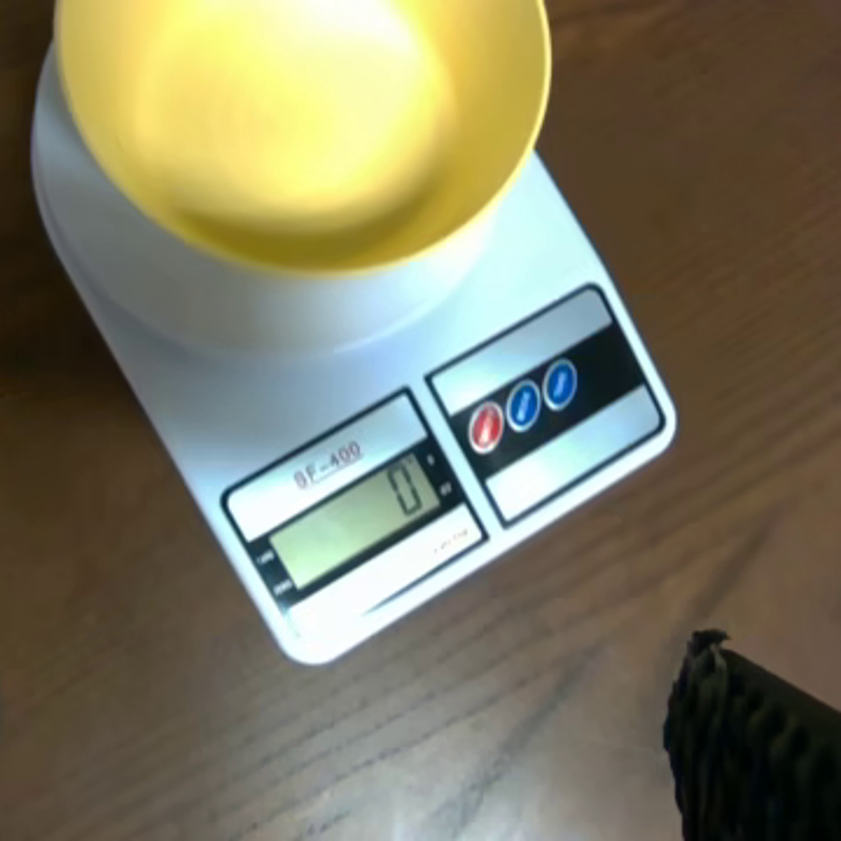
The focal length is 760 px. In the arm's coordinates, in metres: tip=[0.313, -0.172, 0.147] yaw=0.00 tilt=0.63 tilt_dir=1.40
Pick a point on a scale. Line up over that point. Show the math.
Scale: at (398, 409)
Where the gripper would land: (279, 603)
Offset right in the picture ≈ 0.035 m
Offset up in the picture ≈ 0.059 m
Picture right, in the arm's axes = (cos(yaw), sin(yaw)) = (cos(0.00), sin(0.00)) = (1.000, 0.000)
Picture up, in the arm's axes = (-sin(yaw), cos(yaw)) = (0.000, 1.000)
Move = offset right × picture right + offset up × picture up = 0.035 × (1.000, 0.000) + 0.059 × (0.000, 1.000) = (0.035, 0.059) m
Target = tip + move = (0.313, -0.172) + (0.035, 0.059) = (0.348, -0.113) m
Length of the move = √(0.035² + 0.059²) = 0.069 m
Lined up before moving (within 0.02 m)? 0.069 ≥ 0.02, so no
